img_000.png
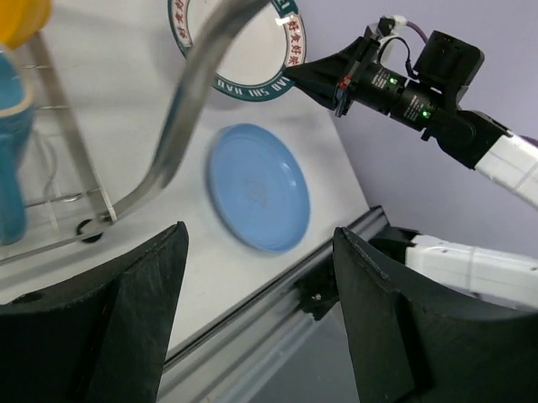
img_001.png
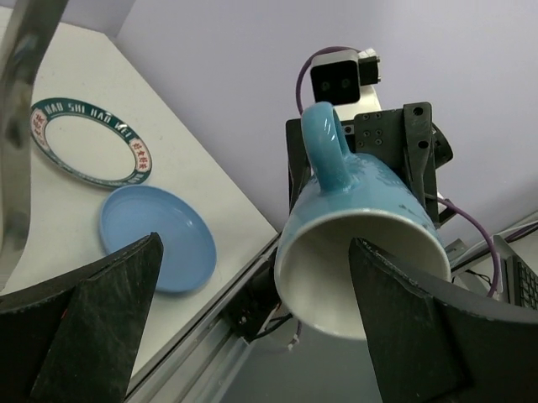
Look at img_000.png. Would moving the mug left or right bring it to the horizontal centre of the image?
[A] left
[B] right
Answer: [B]
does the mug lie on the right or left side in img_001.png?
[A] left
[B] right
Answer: [B]
